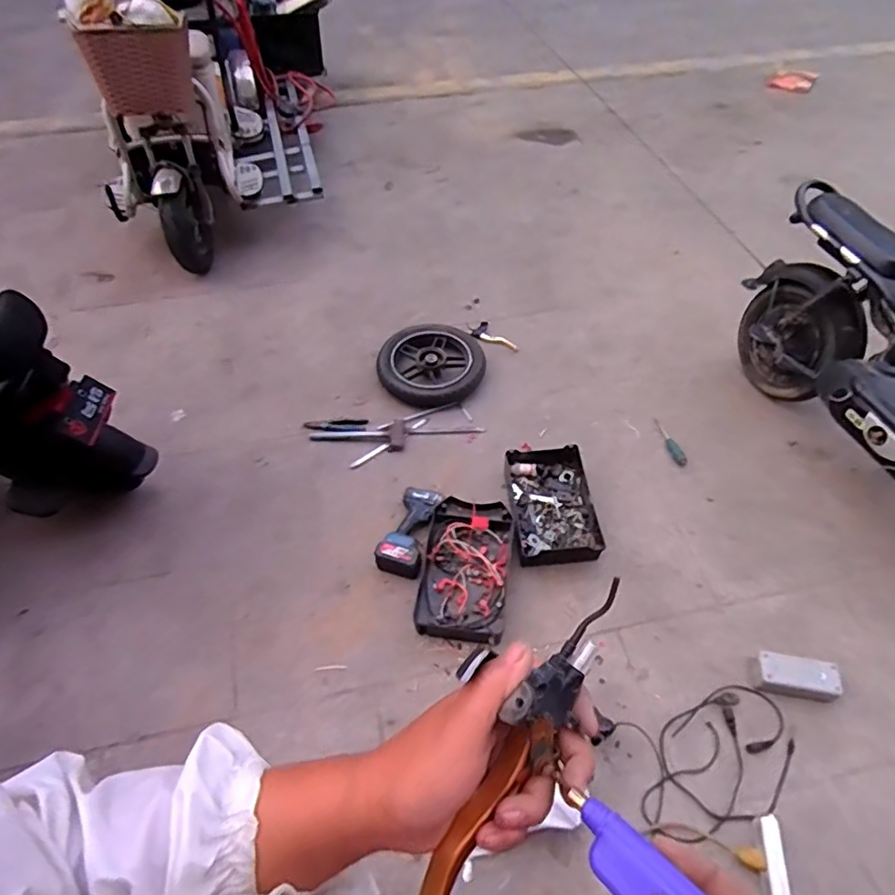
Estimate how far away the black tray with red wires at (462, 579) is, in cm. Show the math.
Edges: (469, 502), (454, 641)
True size ≈ 34.6 cm
Size in pixels = sqrt((469 - 454)^2 + (641 - 502)^2) = 140 px
Focal length ≈ 580 px
Distance from the camera = focal length * true size / size in pixels = 580 * 34.6 / 140 = 143.3 cm
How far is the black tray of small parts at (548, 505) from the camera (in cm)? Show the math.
Edges: (547, 449), (565, 563)
True size ≈ 31.1 cm
Size in pixels = sqrt((565 - 547)^2 + (563 - 449)^2) = 115 px
Distance from the camera = focal length * true size / size in pixels = 580 * 31.1 / 115 = 156.9 cm
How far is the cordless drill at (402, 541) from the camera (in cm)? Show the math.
Edges: (421, 488), (394, 575)
True size ≈ 23.3 cm
Size in pixels = sqrt((421 - 394)^2 + (575 - 488)^2) = 91 px
Distance from the camera = focal length * true size / size in pixels = 580 * 23.3 / 91 = 148.5 cm
